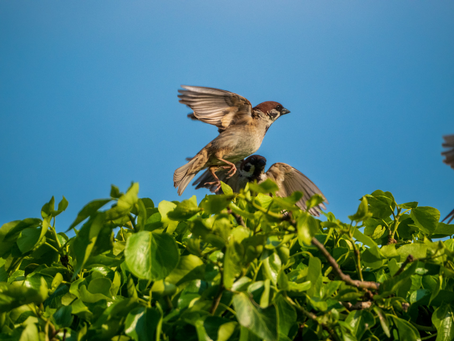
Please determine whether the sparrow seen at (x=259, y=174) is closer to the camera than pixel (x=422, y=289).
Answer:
nope
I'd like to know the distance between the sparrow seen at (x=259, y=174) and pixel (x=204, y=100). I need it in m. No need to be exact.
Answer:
0.12 metres
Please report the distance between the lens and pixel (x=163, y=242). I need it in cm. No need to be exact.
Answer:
20 centimetres
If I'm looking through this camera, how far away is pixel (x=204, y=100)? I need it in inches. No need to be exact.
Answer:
17 inches
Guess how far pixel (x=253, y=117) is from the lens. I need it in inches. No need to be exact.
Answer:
18 inches
